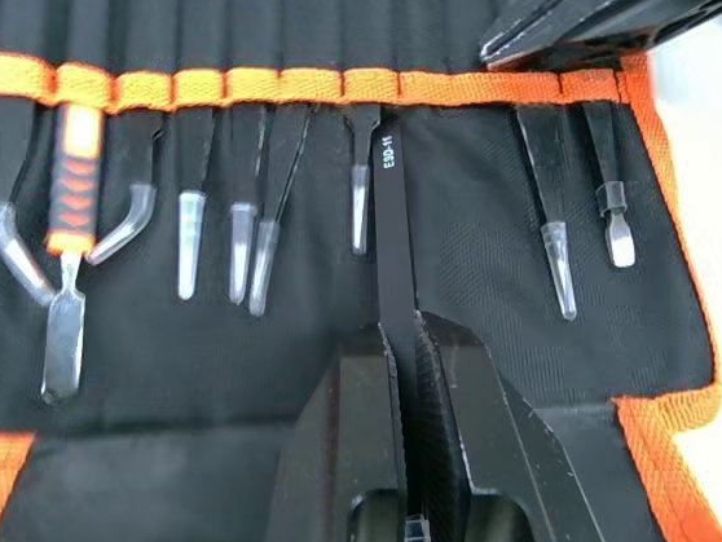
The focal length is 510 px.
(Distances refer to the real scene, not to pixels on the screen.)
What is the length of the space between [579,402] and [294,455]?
8.8 cm

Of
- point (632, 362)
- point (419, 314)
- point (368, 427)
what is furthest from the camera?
point (632, 362)

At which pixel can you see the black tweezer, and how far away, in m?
(392,219), 0.128 m

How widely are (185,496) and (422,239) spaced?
0.082m

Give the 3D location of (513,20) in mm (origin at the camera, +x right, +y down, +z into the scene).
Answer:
(41, -68, 141)

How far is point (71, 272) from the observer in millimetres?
126

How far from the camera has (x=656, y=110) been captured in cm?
15.0

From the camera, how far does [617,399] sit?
0.126 m

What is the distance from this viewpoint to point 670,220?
0.141 m

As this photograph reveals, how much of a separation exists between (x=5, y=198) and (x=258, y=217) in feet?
0.210

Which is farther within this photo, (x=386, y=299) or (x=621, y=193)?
(x=621, y=193)

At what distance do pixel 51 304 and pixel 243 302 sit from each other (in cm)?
4.7

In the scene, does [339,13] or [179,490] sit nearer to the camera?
[179,490]

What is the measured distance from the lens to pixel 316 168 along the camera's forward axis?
13.9cm

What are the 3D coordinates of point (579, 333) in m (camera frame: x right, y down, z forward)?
(0.055, 0.016, 0.130)

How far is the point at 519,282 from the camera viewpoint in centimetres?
13.3

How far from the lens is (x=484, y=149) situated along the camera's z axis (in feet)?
0.478

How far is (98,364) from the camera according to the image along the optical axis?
0.119 meters
